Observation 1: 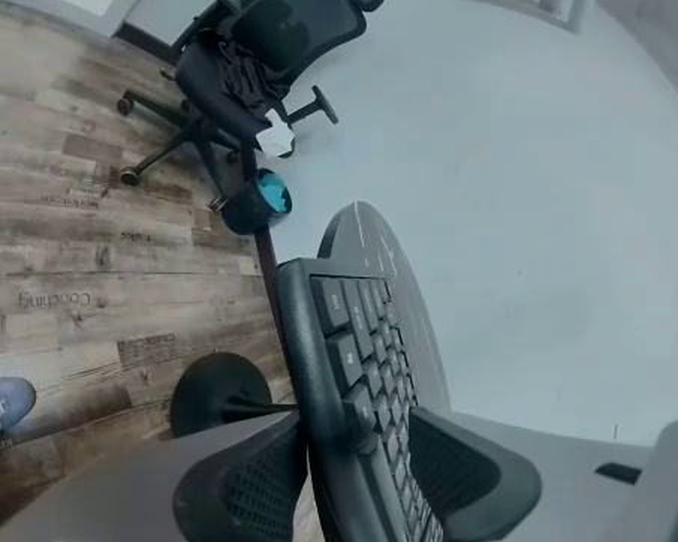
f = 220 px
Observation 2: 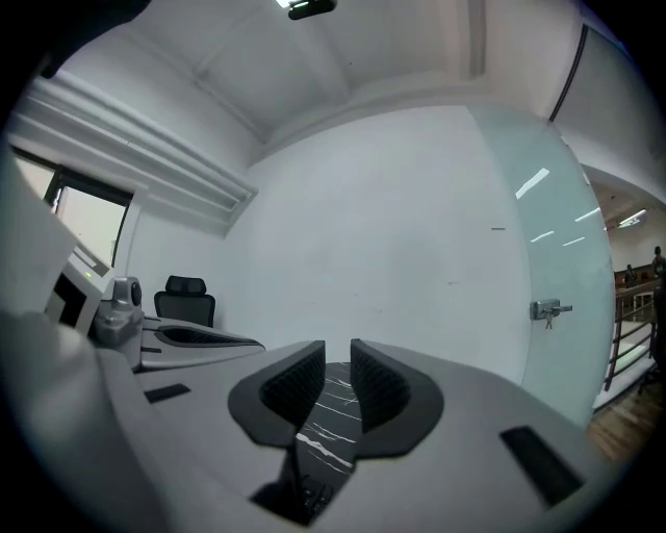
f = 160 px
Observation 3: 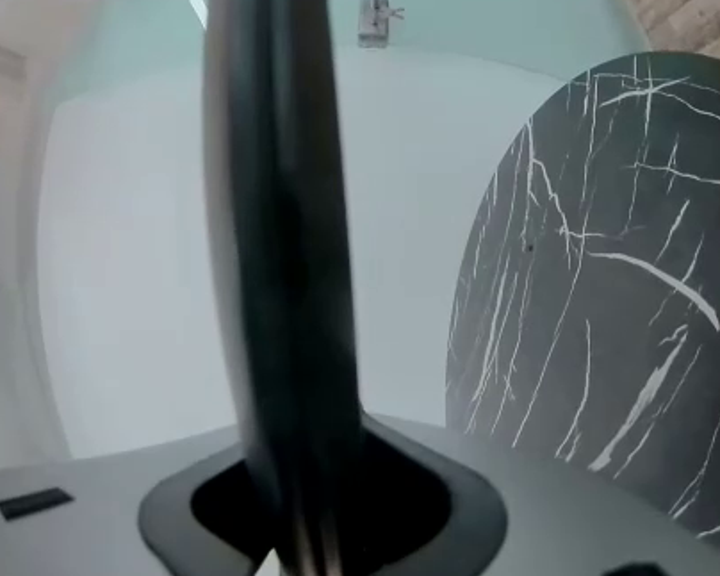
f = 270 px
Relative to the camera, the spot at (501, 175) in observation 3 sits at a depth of 20.3in.
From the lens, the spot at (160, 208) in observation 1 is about 29.3in away.
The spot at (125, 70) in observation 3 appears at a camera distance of 24.7in.
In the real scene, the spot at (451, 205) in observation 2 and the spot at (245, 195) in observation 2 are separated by 73.1in, point to point.
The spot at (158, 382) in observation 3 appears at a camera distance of 31.9in.
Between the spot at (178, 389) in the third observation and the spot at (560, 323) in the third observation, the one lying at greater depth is the spot at (178, 389) in the third observation.
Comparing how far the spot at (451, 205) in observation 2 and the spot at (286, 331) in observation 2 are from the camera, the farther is the spot at (286, 331) in observation 2.
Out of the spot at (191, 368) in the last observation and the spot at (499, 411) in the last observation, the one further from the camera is the spot at (191, 368) in the last observation.
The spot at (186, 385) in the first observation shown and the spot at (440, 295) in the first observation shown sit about 36.4in from each other.
